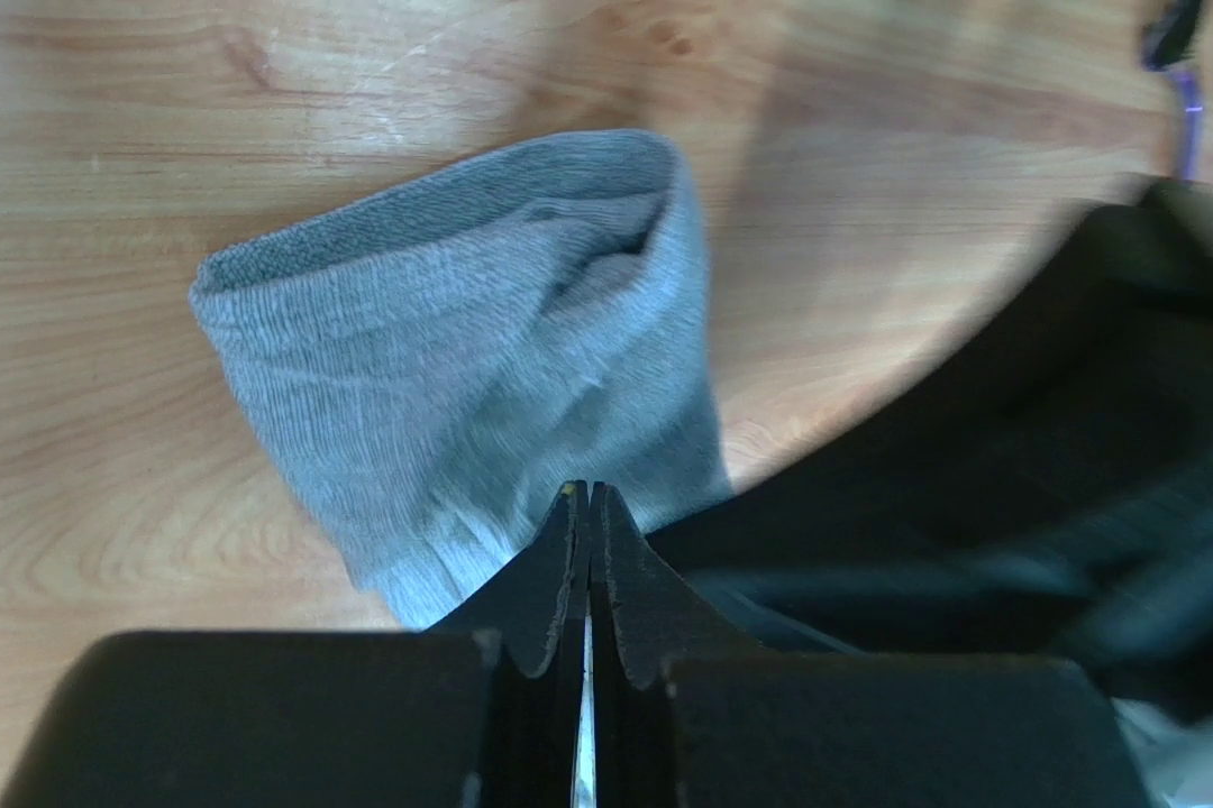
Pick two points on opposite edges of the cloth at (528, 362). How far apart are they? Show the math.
Actual size ≈ 9.4 cm
Opposite edges: (272, 457), (705, 297)
Size in the image = √((705 - 272)² + (457 - 297)²) = 462 px
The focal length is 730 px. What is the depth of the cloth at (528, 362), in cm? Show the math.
Depth = focal length × actual size / size in the image = 730 × 9.4 / 462 = 14.9 cm
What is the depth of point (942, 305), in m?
0.24
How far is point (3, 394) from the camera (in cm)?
11.0
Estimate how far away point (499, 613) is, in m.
0.08
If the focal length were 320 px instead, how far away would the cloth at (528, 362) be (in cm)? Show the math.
Depth = focal length × actual size / size in the image = 320 × 9.4 / 462 = 6.5 cm
